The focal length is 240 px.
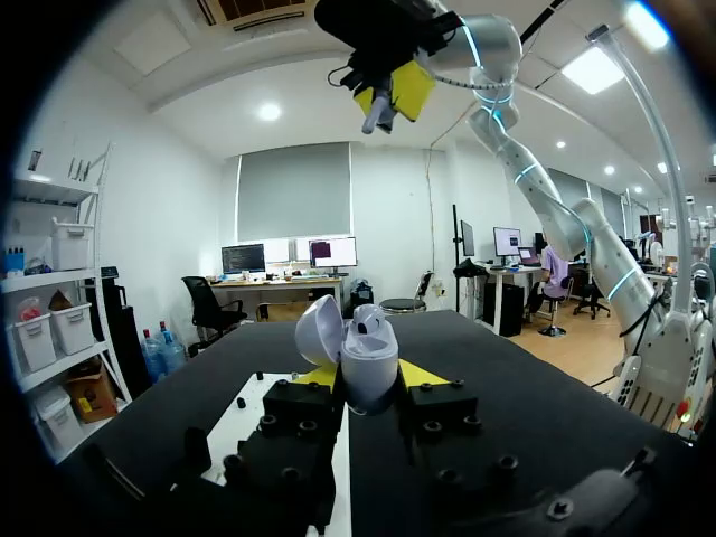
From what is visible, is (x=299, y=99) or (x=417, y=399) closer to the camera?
(x=417, y=399)

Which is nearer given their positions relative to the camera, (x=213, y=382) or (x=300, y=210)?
(x=213, y=382)

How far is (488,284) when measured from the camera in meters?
2.367

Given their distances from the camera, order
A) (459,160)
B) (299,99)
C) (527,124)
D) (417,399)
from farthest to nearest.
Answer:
(459,160)
(527,124)
(299,99)
(417,399)

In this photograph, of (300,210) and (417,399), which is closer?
(417,399)

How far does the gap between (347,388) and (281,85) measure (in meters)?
2.310

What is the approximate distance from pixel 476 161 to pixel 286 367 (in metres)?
3.199

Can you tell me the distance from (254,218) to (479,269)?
269.0 cm

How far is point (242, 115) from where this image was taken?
1.775 metres

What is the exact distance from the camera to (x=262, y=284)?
7.113 feet

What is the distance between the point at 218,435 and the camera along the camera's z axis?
17.4 centimetres

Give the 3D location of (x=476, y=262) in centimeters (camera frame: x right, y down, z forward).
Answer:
(121.3, -12.1, 248.4)

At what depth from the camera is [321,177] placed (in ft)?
9.010

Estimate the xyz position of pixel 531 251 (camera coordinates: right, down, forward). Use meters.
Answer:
(1.887, -0.253, 2.255)

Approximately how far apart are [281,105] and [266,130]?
1.714ft

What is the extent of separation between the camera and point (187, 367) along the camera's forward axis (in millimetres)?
326

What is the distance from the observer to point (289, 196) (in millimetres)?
2731

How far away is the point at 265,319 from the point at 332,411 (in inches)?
53.74

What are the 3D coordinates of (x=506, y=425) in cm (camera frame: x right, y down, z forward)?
(15.0, 16.8, 18.6)

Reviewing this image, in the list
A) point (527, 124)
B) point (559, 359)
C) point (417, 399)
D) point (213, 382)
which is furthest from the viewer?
point (527, 124)

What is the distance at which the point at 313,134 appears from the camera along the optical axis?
97.05 inches

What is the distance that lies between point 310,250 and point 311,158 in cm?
127.2

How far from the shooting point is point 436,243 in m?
2.861
